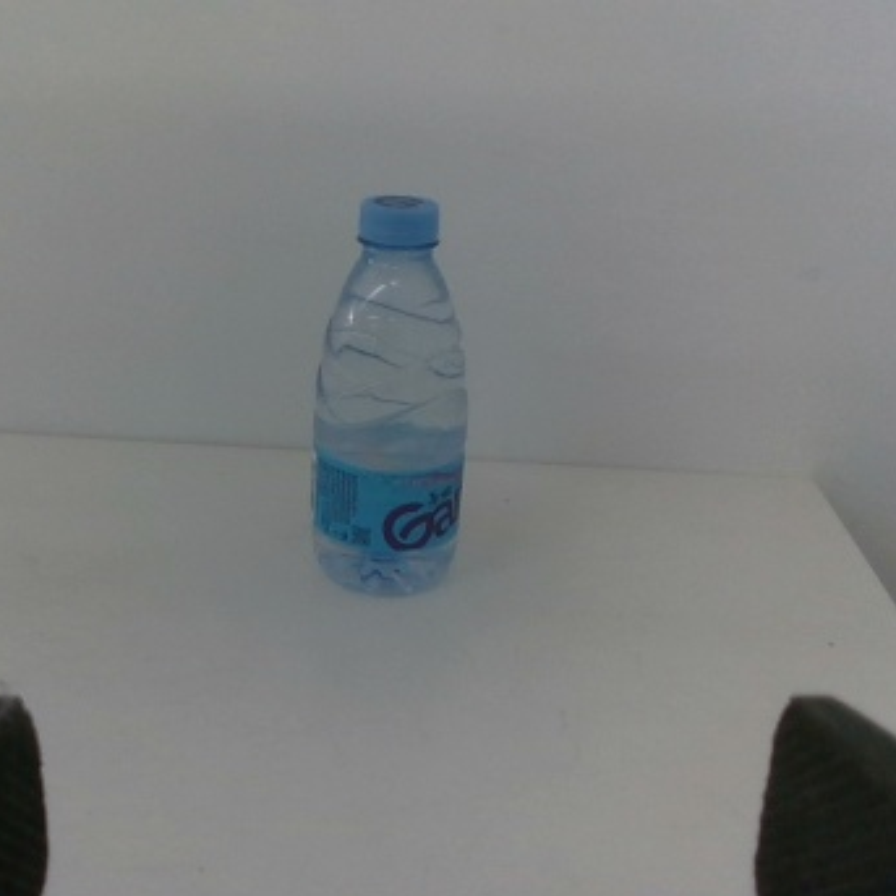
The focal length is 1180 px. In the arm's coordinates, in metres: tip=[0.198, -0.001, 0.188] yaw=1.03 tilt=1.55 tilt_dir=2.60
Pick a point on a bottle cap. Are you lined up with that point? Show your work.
Bottle cap: pixel (398, 218)
Where the gripper would land if lowered straight down: below the picture
Gap right in the picture ≈ 0.018 m
Gap up in the picture ≈ 0.372 m
Picture right, in the arm's axes = (cos(yaw), sin(yaw)) = (cos(1.03), sin(1.03)) = (0.515, 0.857)
Picture up, in the arm's axes = (-sin(yaw), cos(yaw)) = (-0.857, 0.515)
Move = gap right * picture right + gap up * picture up = 0.018 * (0.515, 0.857) + 0.372 * (-0.857, 0.515) = (-0.310, 0.207) m
Goal = tip + move = (0.198, -0.001) + (-0.310, 0.207) = (-0.112, 0.206) m
Length of the move = sqrt((-0.310)^2 + 0.207^2) = 0.373 m
Lined up (within 0.02 m)? 0.373 >= 0.02, so no
